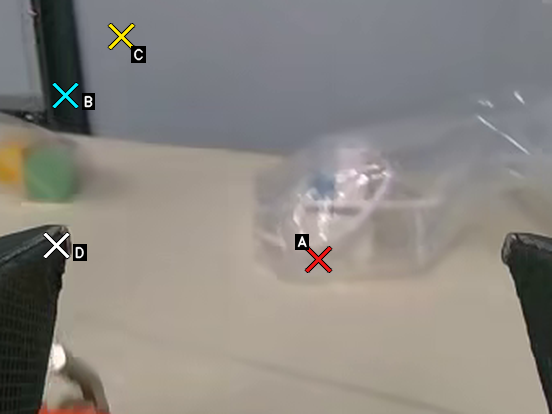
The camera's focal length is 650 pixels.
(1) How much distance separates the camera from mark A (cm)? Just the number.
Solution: 45
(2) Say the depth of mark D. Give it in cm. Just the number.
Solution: 9
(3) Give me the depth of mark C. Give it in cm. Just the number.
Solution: 86
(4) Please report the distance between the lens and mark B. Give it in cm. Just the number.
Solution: 90
